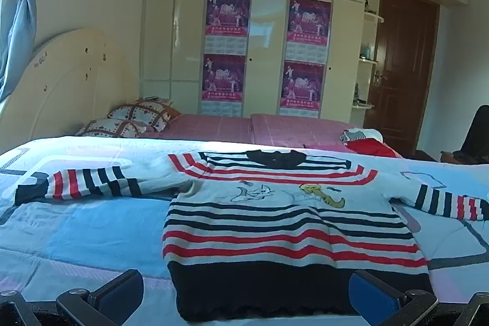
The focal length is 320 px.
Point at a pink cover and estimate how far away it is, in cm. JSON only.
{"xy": [290, 131], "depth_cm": 205.3}
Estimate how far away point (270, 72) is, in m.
2.888
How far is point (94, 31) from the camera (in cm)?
163.0
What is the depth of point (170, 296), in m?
0.352
